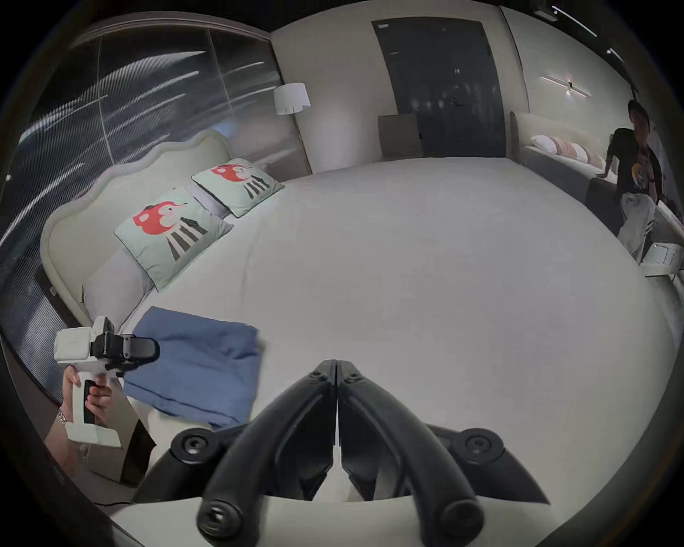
Could you check which is nearer to the camera, the spot at pixel (195, 226) or the spot at pixel (467, 120)?
[A] the spot at pixel (195, 226) [B] the spot at pixel (467, 120)
Answer:
[A]
camera distance: the spot at pixel (329, 228) less than the spot at pixel (461, 137)?
[A] No [B] Yes
Answer:
[B]
What is the Euclidean distance between the spot at pixel (195, 226) and the spot at pixel (317, 170)?
[A] 1.64 m [B] 3.50 m [C] 2.39 m
Answer:
[C]
Which object, the spot at pixel (259, 403) or the spot at pixel (317, 170), has more distance to the camera?
[A] the spot at pixel (317, 170) [B] the spot at pixel (259, 403)
Answer:
[A]
Under 3.1 m from the camera, the spot at pixel (342, 149)?
[A] No [B] Yes
Answer:
[B]
How long would a straight line from the spot at pixel (259, 403) to the spot at pixel (461, 137) be?
[A] 1.88 m [B] 3.04 m
Answer:
[B]
How much distance lies between the spot at pixel (342, 149) and the spot at pixel (329, 228), point to point?
[A] 7.68 m [B] 4.33 m [C] 2.44 m [D] 1.37 m
Answer:
[C]
